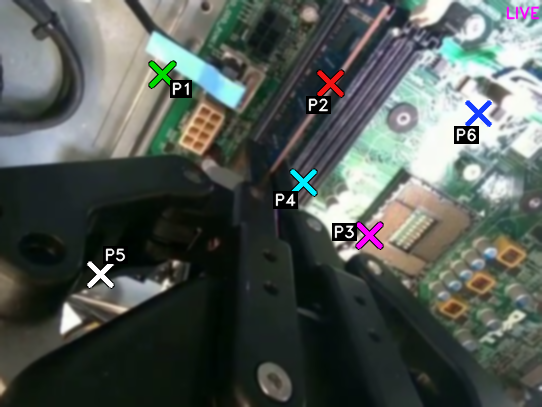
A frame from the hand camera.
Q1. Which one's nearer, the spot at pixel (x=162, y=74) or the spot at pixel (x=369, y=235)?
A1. spot at pixel (x=162, y=74)

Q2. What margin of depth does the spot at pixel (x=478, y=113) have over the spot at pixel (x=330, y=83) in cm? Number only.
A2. 2.5

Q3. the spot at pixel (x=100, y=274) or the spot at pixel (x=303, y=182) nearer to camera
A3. spot at pixel (x=100, y=274)

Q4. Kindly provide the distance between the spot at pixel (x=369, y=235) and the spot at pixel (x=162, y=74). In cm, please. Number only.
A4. 11.3

